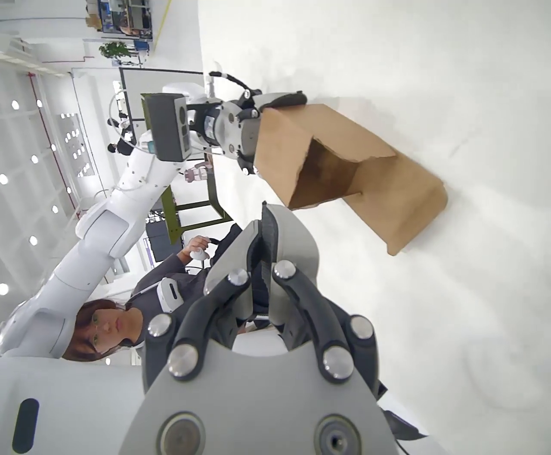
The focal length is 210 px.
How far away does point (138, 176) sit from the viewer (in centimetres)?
36.9

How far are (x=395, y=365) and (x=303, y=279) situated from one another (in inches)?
10.46

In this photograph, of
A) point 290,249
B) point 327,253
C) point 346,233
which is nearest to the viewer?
point 290,249

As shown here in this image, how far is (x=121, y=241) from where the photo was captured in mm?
426

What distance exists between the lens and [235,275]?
0.083 m

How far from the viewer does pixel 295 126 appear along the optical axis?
7.40 inches

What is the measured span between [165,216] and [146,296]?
0.396 meters

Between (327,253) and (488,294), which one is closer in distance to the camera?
(488,294)

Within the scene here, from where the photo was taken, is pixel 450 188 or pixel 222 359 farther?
pixel 450 188

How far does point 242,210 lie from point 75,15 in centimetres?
676.9

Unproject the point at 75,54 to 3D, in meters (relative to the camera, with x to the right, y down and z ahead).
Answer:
(-4.671, -3.833, 4.344)

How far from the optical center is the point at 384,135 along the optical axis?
0.192 metres

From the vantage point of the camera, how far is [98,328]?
629 millimetres

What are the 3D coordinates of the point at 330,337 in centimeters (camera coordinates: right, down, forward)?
(1.8, 3.7, 6.2)

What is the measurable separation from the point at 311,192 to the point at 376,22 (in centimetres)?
16.5

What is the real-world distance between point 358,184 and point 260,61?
0.276 meters

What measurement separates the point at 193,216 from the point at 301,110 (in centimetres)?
395.2

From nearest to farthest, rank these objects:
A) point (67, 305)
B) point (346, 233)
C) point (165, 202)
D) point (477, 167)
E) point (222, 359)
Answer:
point (222, 359), point (477, 167), point (346, 233), point (67, 305), point (165, 202)

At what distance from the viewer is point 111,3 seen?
360.1 cm

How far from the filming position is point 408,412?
233mm

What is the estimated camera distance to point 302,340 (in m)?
0.073

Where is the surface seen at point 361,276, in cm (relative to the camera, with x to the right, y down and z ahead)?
(11.5, 7.8, 25.9)

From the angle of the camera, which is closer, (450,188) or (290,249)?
(290,249)
